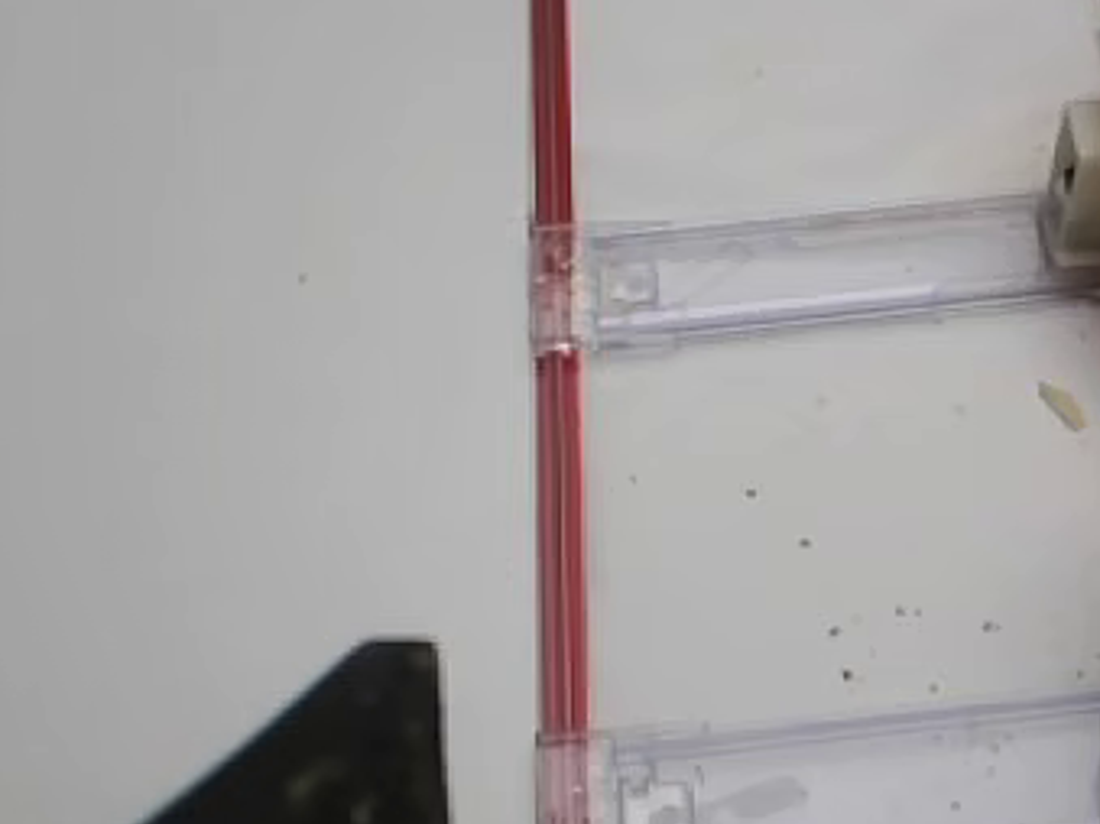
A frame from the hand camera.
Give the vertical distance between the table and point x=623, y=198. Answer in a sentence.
It's 0 mm up.
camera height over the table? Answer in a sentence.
It's 328 mm up.
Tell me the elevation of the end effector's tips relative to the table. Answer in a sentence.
I'd estimate 212 mm.
